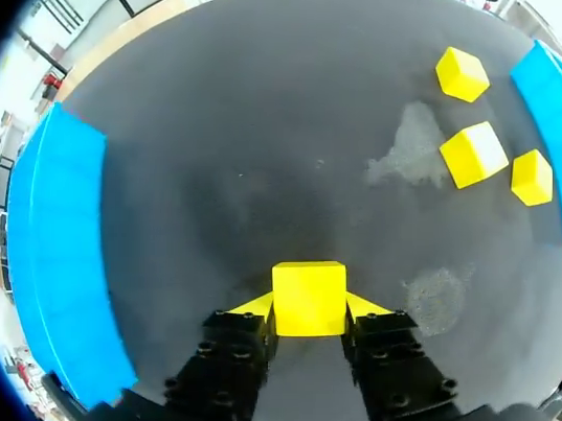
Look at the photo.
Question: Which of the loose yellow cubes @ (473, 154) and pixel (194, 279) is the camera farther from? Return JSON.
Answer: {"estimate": "pixel (194, 279)"}

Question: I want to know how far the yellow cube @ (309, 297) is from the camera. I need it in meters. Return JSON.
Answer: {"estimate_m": 0.083}

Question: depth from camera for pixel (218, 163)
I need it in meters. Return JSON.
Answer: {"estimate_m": 0.129}

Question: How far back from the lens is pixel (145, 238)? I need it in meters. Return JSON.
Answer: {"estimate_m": 0.129}

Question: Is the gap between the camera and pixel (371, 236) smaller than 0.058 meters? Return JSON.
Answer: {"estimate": false}

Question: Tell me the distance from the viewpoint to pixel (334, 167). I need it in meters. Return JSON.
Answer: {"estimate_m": 0.120}

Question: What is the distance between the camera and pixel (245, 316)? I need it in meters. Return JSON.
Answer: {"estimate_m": 0.086}

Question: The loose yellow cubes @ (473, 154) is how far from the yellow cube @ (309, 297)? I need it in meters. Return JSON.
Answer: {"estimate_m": 0.115}

